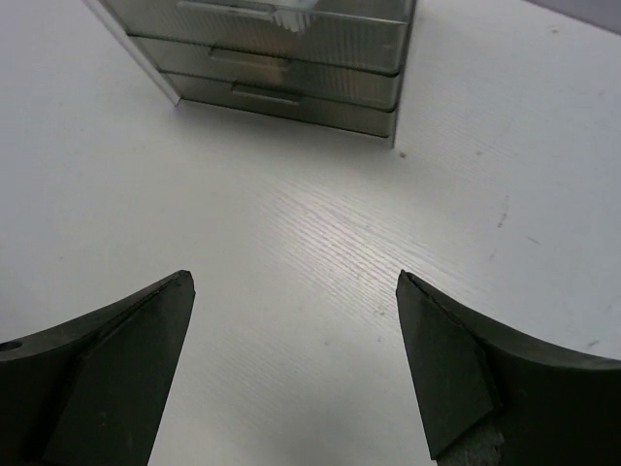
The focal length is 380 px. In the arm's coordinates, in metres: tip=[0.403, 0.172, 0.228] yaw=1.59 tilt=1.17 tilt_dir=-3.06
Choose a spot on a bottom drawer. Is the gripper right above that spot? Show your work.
Bottom drawer: at (273, 102)
Spot straight below the gripper: (337, 320)
Offset right in the image ≈ -0.058 m
Offset up in the image ≈ 0.209 m
Image right, in the arm's axes = (cos(yaw), sin(yaw)) = (cos(1.59), sin(1.59)) = (-0.019, 1.000)
Image up, in the arm's axes = (-sin(yaw), cos(yaw)) = (-1.000, -0.019)
Move = offset right · image right + offset up · image up = -0.058 · (-0.019, 1.000) + 0.209 · (-1.000, -0.019) = (-0.208, -0.062) m
Goal = tip + move = (0.403, 0.172) + (-0.208, -0.062) = (0.195, 0.110) m
Distance to move = √((-0.208)² + (-0.062)²) = 0.217 m
Lined up (within 0.02 m)? 0.217 ≥ 0.02, so no
